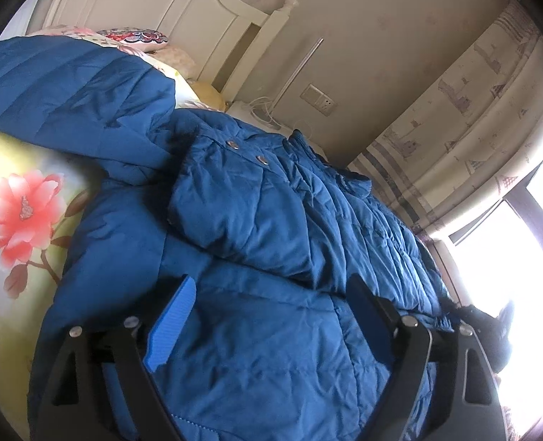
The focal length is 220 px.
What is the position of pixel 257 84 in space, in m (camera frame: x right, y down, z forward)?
(-0.063, -0.616, 0.860)

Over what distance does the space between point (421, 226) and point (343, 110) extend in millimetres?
699

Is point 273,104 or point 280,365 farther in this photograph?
point 273,104

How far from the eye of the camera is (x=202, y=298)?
0.113 metres

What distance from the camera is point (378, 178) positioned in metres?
0.835

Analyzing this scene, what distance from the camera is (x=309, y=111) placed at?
3.154ft

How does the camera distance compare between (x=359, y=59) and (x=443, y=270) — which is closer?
(x=443, y=270)

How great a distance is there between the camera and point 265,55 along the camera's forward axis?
764mm

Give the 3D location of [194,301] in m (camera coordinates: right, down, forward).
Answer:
(-0.042, 0.044, 0.109)

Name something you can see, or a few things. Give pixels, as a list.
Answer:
- pillows (135, 36)
- headboard (214, 23)

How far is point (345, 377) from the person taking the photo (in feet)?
0.383

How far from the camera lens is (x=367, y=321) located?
0.289 feet

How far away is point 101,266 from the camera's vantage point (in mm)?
79

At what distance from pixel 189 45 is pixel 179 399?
110.1 cm

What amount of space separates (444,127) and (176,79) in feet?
3.075

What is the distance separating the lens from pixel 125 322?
6.5 centimetres

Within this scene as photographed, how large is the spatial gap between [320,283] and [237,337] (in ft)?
0.250

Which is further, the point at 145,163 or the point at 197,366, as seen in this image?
the point at 145,163
